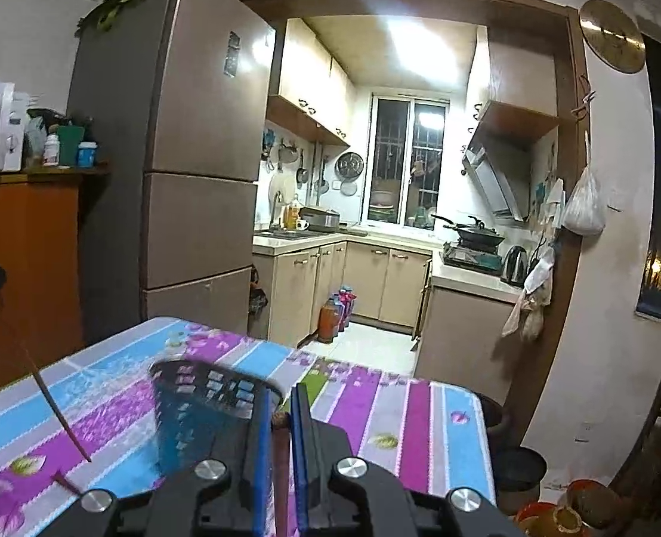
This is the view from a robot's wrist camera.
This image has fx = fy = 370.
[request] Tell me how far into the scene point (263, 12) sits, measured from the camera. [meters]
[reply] I'd estimate 1.553 m.
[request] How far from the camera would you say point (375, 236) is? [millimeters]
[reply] The depth is 3295 mm.
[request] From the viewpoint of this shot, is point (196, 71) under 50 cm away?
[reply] No
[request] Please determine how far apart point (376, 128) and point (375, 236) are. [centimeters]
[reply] Just about 116.4 cm.
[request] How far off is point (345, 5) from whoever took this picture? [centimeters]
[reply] About 143.9 cm.
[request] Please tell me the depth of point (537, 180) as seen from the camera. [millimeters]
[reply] Close to 1825 mm.
